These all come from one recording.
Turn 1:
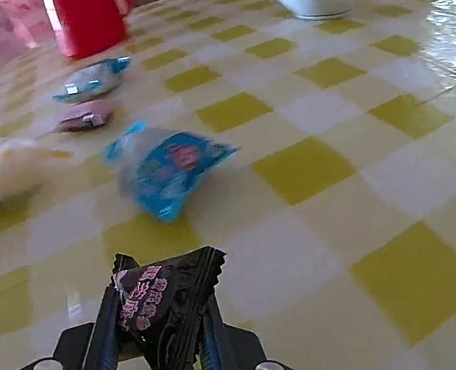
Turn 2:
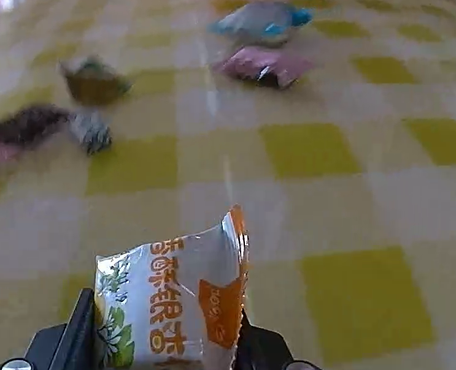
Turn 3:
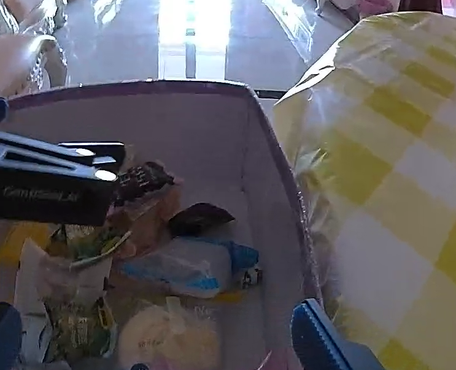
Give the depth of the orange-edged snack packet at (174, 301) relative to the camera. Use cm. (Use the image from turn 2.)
That's 8.6 centimetres.

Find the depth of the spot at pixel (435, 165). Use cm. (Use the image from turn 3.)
Depth: 25.9 centimetres.

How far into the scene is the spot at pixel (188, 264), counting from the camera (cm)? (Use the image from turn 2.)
9.4 centimetres or so.

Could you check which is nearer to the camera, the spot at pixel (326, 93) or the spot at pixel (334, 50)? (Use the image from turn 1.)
The spot at pixel (326, 93).

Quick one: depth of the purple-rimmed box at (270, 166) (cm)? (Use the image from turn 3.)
Maybe 28.8 centimetres.

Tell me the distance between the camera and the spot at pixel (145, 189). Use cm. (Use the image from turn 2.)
Somewhere near 21.1 centimetres.

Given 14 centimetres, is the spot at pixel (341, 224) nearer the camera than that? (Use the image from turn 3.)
no

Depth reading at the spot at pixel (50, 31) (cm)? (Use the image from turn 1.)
Looks like 124.7 centimetres.

